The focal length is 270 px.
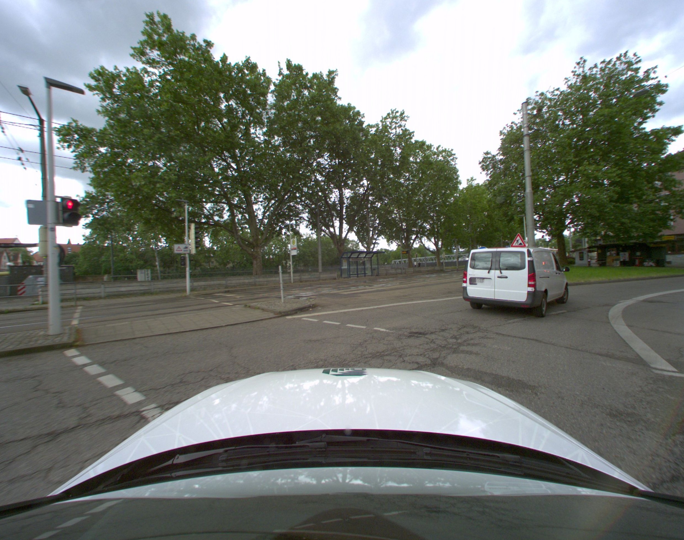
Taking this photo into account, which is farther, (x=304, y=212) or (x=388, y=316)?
(x=304, y=212)

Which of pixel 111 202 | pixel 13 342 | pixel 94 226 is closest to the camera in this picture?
pixel 13 342

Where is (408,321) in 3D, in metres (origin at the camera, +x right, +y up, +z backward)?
(1.62, -1.23, -6.58)

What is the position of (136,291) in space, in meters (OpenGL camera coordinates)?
(-11.33, -1.14, -14.76)

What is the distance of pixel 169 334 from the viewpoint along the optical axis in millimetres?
5677

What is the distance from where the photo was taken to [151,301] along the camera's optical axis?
11.8 meters

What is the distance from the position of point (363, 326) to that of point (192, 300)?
824 cm

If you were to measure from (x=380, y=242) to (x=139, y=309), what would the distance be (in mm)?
32489

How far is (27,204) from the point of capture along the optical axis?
5.34 m

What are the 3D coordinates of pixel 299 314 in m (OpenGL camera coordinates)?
(-1.21, -1.23, -7.57)

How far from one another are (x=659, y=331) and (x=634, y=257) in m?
39.6

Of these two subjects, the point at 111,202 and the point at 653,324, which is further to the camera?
the point at 111,202

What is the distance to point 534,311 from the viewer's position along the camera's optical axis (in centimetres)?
700

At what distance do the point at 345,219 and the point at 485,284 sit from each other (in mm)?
31589

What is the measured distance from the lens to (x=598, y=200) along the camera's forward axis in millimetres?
21971

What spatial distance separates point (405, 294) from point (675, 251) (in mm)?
49188

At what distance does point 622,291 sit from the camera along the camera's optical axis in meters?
12.1

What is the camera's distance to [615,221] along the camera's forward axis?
22.9 meters

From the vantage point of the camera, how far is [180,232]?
2802 cm

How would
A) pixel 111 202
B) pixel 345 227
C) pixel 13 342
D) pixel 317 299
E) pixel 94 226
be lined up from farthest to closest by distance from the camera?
1. pixel 94 226
2. pixel 345 227
3. pixel 111 202
4. pixel 317 299
5. pixel 13 342

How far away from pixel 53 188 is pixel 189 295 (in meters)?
8.79

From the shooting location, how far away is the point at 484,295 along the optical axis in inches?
286

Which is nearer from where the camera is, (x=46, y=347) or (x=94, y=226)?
(x=46, y=347)
